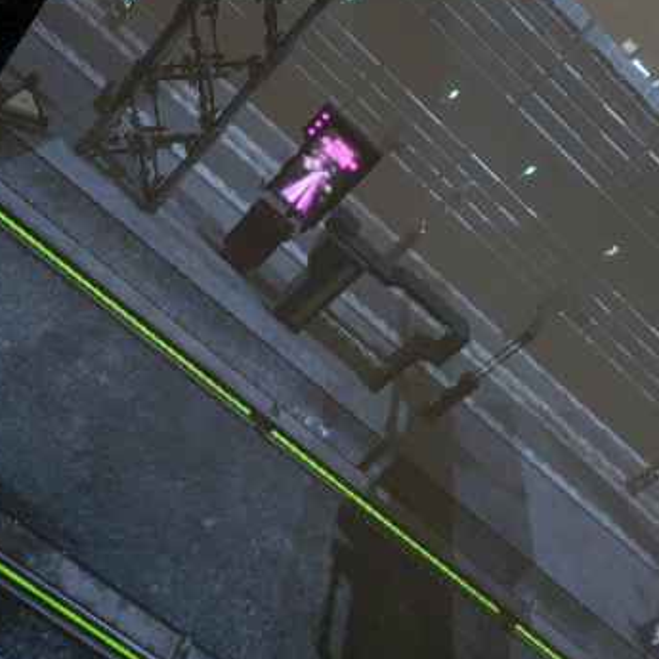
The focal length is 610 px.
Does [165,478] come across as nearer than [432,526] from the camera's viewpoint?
Yes

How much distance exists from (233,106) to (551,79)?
57.0 ft

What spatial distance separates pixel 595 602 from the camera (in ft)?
75.4

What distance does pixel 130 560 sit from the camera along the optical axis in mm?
13650

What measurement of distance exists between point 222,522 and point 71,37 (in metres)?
17.9

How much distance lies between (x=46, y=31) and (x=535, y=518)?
24986mm

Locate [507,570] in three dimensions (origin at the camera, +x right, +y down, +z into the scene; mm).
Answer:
(5944, 7657, 21618)

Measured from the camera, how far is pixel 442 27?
26.1m

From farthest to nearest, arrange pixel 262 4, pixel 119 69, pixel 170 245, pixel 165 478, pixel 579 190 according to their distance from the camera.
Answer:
pixel 579 190, pixel 262 4, pixel 119 69, pixel 170 245, pixel 165 478

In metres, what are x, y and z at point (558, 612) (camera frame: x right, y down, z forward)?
(7.81, 9.22, 22.22)

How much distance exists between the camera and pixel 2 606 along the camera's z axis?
457 inches

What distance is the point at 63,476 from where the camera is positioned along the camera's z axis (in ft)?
44.8

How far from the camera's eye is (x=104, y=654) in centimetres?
1219

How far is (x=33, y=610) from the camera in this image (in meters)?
11.9

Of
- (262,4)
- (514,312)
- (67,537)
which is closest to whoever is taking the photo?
(67,537)

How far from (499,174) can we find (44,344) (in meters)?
22.4

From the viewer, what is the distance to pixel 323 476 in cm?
1864

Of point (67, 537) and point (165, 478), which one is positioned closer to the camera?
point (67, 537)

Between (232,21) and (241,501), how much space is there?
22040mm

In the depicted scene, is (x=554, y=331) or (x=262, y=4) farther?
(x=554, y=331)

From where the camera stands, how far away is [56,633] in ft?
39.3

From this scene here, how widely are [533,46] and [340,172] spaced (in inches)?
571

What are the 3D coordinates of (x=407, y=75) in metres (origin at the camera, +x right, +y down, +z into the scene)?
(3.79, -12.30, 27.57)
